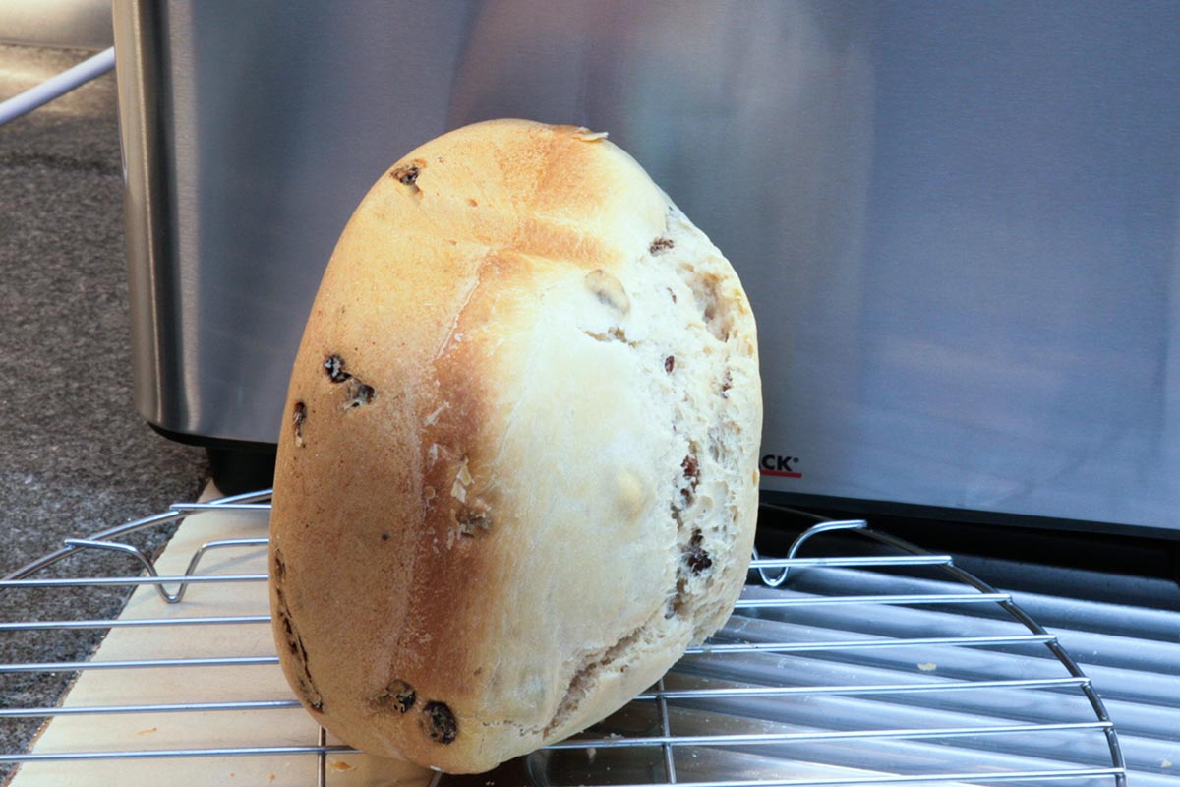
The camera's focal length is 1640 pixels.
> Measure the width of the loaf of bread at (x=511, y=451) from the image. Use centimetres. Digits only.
14
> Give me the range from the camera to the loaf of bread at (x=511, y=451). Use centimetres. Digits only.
45
